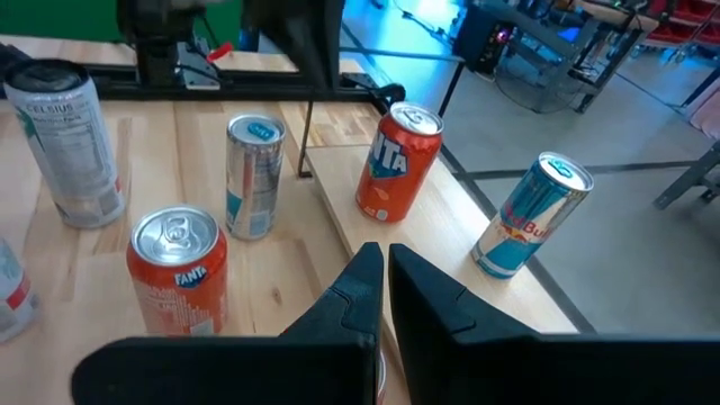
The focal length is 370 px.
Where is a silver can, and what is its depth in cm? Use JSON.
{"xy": [255, 131], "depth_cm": 33.5}
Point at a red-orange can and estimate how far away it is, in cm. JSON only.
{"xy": [176, 257], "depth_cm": 23.7}
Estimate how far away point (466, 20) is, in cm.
340.7
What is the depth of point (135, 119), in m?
0.515
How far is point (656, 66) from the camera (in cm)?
475.6
